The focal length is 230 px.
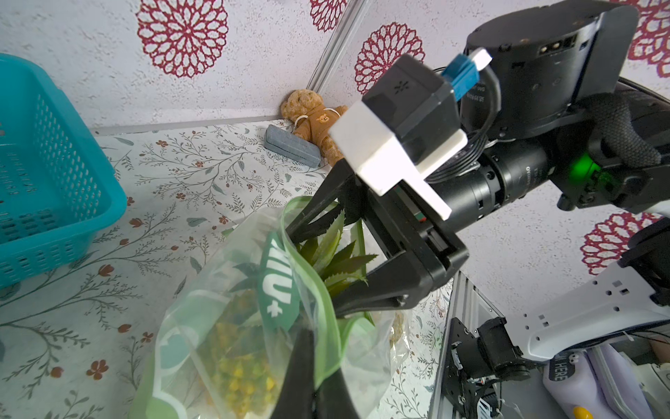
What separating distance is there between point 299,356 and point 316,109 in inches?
29.22

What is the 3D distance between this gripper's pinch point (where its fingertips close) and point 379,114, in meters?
0.091

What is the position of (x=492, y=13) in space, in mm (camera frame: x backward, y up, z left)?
(-537, 417, -402)

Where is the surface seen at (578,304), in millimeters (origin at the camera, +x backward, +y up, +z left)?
(-361, -139, -400)

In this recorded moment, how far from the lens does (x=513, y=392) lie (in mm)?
532

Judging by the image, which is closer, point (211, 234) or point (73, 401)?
point (73, 401)

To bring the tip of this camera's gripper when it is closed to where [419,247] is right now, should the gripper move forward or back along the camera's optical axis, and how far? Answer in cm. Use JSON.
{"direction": "forward", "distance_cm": 4.7}

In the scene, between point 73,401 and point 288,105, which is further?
point 288,105

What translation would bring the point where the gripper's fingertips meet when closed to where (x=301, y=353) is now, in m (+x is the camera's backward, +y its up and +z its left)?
(0.016, 0.004, 0.006)

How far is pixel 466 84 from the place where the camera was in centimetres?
9.6

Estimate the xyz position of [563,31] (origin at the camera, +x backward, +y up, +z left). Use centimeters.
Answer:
(-11.5, 8.1, -12.0)

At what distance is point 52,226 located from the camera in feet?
0.950

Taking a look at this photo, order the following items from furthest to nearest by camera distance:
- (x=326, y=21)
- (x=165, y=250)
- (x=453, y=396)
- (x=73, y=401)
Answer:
(x=326, y=21) > (x=453, y=396) > (x=165, y=250) > (x=73, y=401)

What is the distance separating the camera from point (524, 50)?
0.394 feet

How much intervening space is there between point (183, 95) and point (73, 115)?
246mm

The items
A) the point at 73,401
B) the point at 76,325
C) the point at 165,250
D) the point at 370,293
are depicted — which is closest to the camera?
the point at 370,293

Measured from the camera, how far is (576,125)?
0.137 metres

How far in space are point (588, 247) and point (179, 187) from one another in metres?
0.919

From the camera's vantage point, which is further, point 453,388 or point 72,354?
point 453,388

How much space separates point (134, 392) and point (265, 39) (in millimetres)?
639

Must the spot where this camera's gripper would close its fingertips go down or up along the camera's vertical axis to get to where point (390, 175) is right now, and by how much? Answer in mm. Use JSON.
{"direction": "up", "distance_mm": 64}

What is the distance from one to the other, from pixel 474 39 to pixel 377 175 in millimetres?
115

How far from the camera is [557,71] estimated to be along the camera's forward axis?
12.0cm

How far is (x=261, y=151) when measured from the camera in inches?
23.03

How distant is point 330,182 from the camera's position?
17.8 cm

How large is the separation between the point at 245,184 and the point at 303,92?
40.7 cm

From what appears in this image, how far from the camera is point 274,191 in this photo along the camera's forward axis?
523 mm
